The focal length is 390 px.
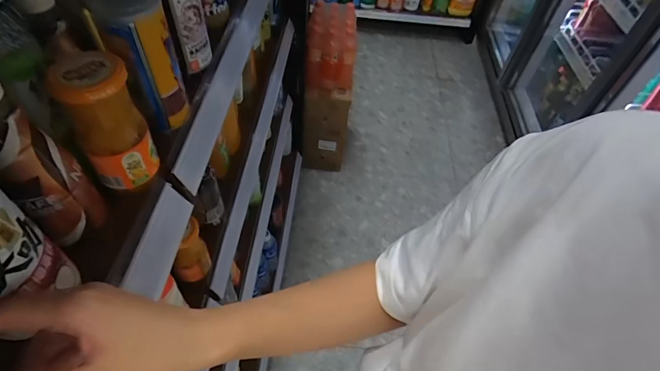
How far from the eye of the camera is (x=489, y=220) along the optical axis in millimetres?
273

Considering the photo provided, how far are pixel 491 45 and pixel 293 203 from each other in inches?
58.69

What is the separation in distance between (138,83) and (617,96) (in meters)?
1.40

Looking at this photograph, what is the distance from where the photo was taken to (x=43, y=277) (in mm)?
262

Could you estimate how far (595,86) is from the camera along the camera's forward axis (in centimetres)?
125.1

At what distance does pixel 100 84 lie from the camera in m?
0.28

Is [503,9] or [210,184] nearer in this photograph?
[210,184]

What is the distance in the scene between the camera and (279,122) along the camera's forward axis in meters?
1.38

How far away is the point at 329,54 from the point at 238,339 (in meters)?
1.25

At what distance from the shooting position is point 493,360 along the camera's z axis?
0.22m

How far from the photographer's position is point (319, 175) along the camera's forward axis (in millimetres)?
1774

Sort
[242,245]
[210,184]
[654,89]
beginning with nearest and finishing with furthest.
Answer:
1. [210,184]
2. [242,245]
3. [654,89]

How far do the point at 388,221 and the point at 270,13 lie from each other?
1.02 m

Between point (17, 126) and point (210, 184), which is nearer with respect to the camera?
point (17, 126)

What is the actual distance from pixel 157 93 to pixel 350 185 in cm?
139.6

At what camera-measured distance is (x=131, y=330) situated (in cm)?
22.7

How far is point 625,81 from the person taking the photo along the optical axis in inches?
47.02

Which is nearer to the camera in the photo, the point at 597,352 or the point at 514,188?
the point at 597,352

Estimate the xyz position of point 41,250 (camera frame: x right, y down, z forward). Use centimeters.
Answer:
(-19.9, 4.5, 26.1)

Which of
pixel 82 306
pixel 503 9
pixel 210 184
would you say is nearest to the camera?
pixel 82 306

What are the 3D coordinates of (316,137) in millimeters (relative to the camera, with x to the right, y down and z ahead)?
(-57, -209, 1656)

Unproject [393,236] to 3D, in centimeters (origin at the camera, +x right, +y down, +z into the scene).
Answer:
(25.5, 20.6, 158.1)

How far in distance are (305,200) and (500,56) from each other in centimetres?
131.2
